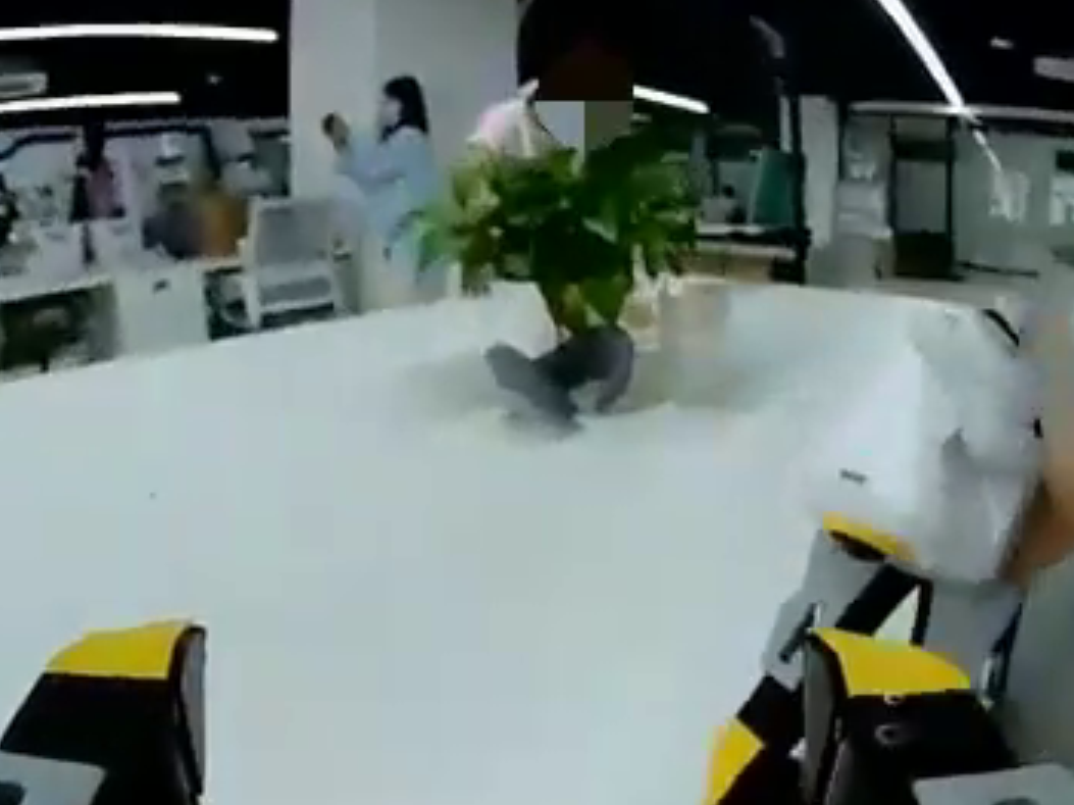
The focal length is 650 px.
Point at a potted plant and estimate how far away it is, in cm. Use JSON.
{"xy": [564, 221], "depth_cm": 70.8}
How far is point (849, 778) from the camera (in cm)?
6.3
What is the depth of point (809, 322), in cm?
114.7
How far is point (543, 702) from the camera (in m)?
0.284
